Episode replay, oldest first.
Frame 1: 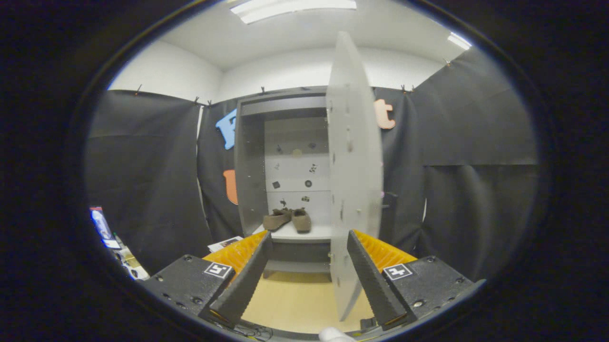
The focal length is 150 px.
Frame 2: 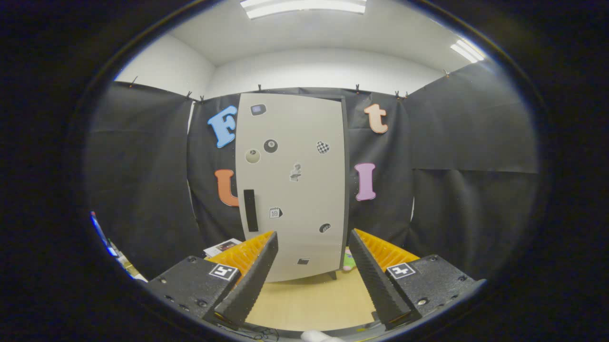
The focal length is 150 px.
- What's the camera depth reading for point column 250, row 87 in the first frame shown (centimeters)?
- That's 115.8 cm.
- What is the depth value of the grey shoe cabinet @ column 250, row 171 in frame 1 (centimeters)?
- About 67.2 cm.
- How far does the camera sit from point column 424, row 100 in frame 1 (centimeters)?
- Close to 75.1 cm.
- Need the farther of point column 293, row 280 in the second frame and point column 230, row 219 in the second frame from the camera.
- I think point column 230, row 219 in the second frame.
